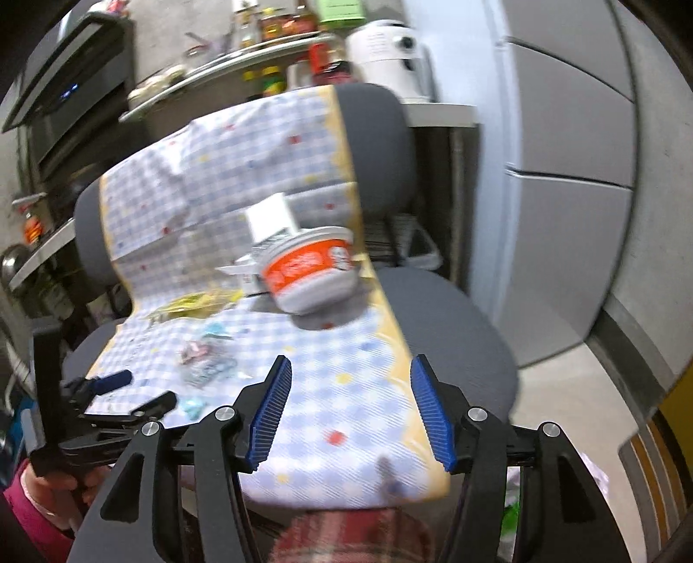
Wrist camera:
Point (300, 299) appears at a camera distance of 32.6 cm.
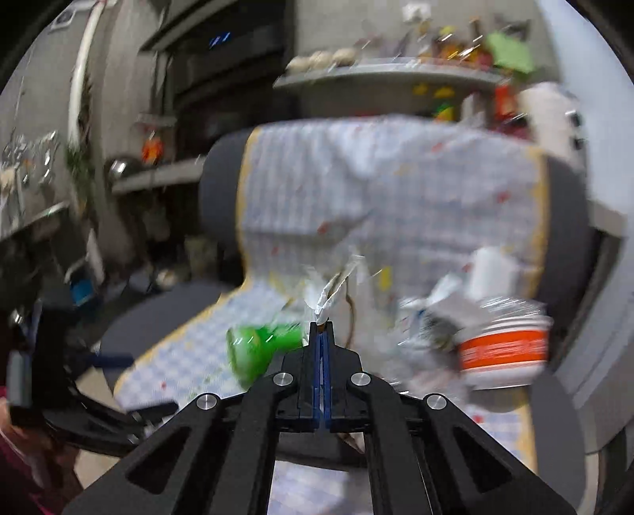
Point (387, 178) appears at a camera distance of 34.4 cm.
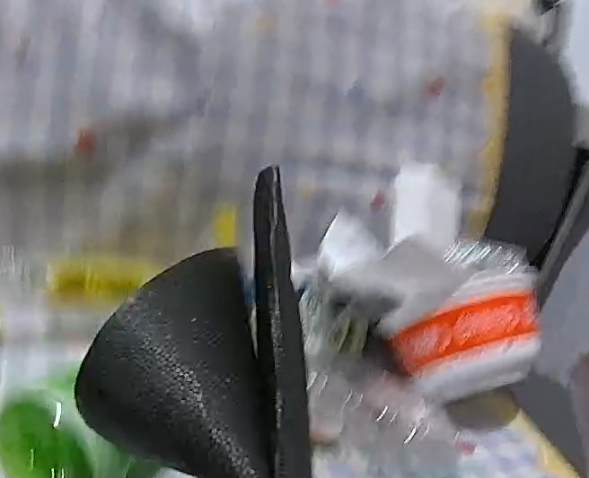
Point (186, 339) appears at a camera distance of 11.6 cm.
